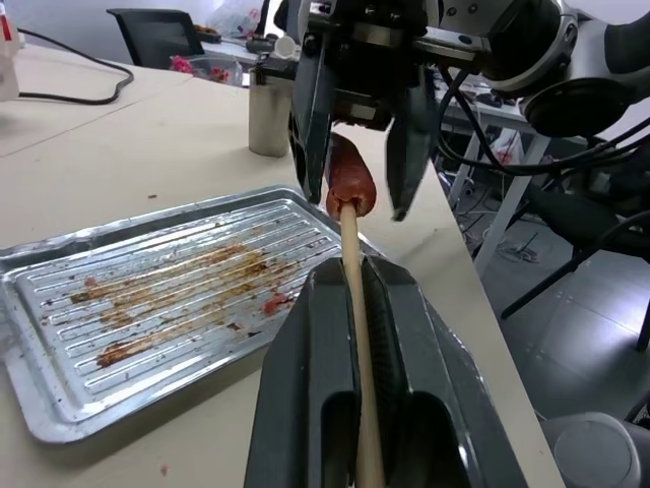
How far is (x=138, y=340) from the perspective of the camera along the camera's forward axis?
8.03 inches

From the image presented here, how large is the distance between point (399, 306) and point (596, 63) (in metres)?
0.30

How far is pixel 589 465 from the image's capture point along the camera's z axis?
0.30 meters

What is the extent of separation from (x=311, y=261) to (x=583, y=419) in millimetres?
267

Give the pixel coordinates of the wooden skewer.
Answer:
(352, 289)

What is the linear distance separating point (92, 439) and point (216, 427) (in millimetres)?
49

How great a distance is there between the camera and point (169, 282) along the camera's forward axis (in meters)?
0.24

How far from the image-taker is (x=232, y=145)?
487mm

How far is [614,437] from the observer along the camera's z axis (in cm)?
30.9

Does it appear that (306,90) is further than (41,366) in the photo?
No

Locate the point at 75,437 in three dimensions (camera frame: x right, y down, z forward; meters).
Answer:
(-0.098, 0.076, 0.156)

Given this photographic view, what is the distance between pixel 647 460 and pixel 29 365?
0.40 metres

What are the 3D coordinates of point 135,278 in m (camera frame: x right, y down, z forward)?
(-0.115, 0.020, 0.242)

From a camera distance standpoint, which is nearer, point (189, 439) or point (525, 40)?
point (189, 439)

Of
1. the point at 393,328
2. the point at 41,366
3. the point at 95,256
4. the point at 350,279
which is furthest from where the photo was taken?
the point at 95,256

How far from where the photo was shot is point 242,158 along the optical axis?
457mm

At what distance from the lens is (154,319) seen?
0.22m

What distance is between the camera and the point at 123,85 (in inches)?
24.26
